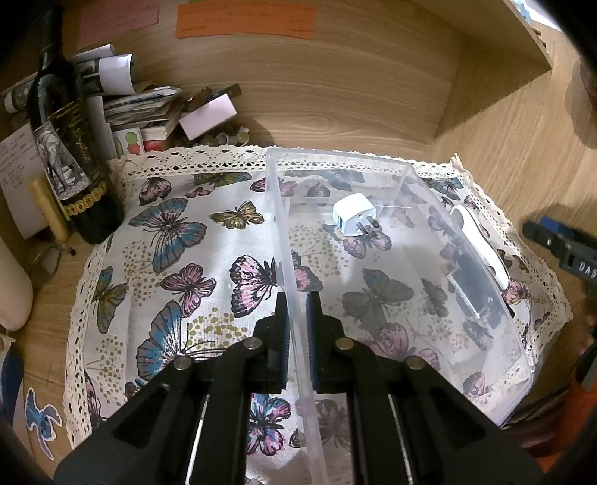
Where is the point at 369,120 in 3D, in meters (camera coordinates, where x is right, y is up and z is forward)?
(0.135, 0.229, 0.380)

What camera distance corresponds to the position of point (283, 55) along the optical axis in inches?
10.38

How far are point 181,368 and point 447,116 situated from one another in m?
0.572

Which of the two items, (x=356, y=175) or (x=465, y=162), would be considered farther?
(x=465, y=162)

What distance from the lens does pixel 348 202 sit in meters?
0.230

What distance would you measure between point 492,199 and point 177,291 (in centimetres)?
49.6

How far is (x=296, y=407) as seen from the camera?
0.127 meters

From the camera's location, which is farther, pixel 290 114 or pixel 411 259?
pixel 290 114

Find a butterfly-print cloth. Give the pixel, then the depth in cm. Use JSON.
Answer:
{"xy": [179, 260], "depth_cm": 19.2}

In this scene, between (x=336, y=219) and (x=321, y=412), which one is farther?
(x=336, y=219)

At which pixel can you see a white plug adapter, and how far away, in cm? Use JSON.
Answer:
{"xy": [353, 219], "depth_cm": 22.7}

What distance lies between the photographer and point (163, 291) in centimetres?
16.9

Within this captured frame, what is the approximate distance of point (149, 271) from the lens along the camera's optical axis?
7.05 inches

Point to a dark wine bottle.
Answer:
(71, 156)

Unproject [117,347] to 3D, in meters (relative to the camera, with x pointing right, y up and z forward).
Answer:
(-0.144, -0.084, 0.125)

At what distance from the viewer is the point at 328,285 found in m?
0.200

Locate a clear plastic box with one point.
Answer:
(403,167)

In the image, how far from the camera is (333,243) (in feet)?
0.773

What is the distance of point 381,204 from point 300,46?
270 mm

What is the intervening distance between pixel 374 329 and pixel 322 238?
0.349 feet

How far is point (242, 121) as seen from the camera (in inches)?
12.99
